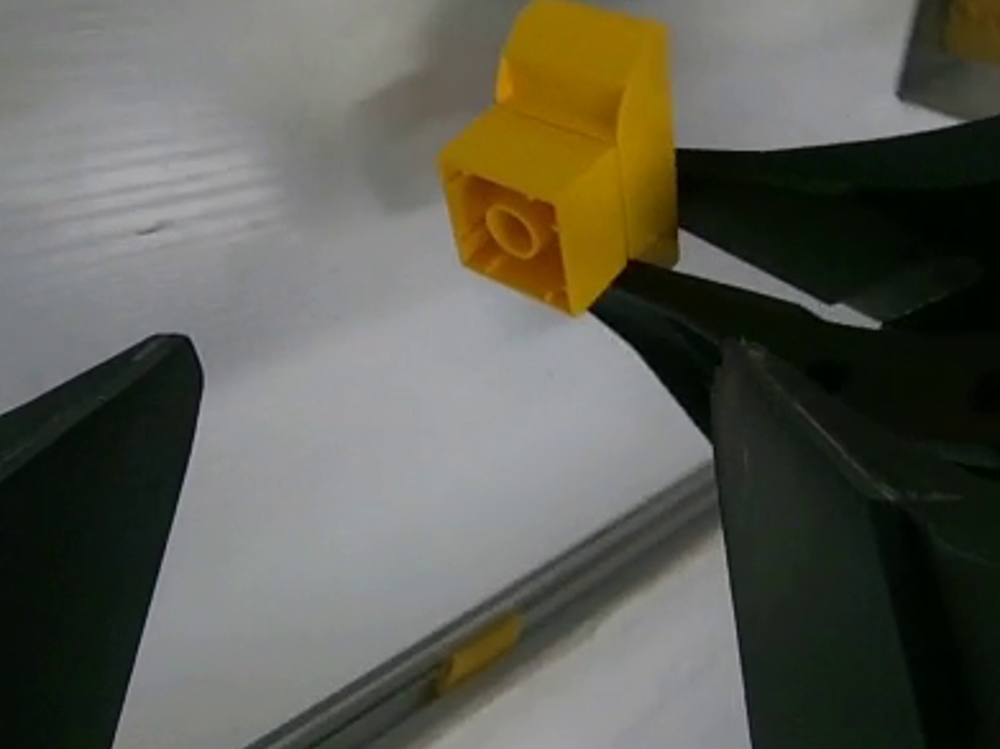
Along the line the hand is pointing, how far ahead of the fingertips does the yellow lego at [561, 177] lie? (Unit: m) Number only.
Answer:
0.049
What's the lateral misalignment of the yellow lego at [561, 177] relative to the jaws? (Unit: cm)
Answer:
right: 2.2
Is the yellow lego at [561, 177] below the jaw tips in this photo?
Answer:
no
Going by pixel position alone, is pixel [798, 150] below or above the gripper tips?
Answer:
above
